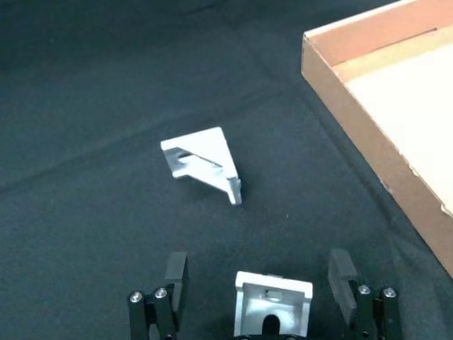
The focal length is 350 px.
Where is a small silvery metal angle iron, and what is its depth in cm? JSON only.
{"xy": [273, 307], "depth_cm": 18.3}
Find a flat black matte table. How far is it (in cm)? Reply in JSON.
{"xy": [54, 192], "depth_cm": 25.0}
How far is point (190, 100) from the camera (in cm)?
28.9
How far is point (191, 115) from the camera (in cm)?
28.0
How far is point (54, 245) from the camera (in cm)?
22.7
